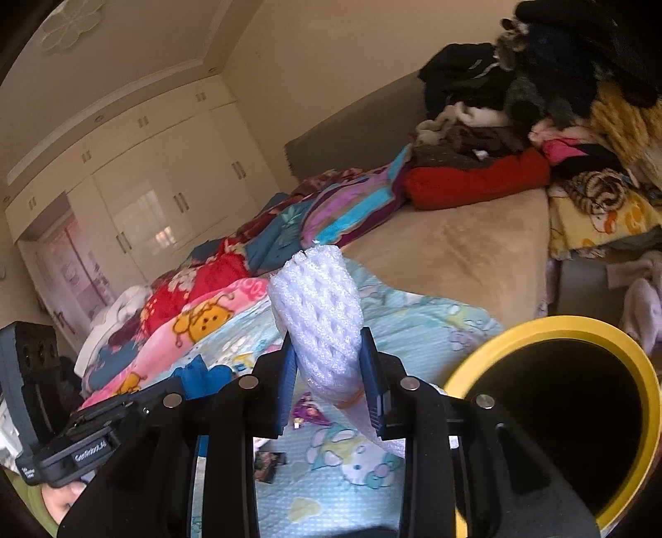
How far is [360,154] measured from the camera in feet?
5.40

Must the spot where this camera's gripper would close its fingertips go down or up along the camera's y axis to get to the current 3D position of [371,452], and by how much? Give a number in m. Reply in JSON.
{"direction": "down", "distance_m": 0.162}

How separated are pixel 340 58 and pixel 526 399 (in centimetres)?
217.4

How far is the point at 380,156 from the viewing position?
1.52 meters

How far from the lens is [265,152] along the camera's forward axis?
9.426 feet

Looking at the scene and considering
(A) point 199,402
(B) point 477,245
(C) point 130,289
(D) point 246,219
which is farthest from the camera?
(D) point 246,219

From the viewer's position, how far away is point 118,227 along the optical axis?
201.4cm

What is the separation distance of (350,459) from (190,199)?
2.96 m

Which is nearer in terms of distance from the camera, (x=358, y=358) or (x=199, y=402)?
(x=199, y=402)

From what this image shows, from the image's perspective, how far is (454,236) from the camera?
0.56 m

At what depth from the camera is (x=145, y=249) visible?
224.1cm

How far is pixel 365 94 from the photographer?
5.046ft

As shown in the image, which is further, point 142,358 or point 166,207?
point 166,207

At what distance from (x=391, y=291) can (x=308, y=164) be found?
77.52 inches

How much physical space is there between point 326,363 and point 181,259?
9.597 ft

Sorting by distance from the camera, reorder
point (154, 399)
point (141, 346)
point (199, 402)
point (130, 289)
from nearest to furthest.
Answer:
point (199, 402) < point (154, 399) < point (141, 346) < point (130, 289)

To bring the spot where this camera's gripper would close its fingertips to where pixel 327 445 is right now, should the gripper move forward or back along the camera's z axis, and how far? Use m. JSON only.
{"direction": "forward", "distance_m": 0.119}

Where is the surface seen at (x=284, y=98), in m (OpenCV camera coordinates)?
(-0.441, -1.739, 2.084)

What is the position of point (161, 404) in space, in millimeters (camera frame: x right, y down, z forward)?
(-54, 43, 61)

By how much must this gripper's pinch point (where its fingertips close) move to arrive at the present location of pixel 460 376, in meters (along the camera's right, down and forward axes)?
(0.137, 0.074, 0.096)

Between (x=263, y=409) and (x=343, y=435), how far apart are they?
9.47 inches

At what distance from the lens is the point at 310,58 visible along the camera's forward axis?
5.191ft

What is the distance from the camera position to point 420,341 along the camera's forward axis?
0.33m

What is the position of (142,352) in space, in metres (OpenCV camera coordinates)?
(-0.602, 0.261, 0.628)

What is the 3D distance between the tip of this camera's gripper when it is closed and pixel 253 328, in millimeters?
507

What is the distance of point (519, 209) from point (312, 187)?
1172 mm
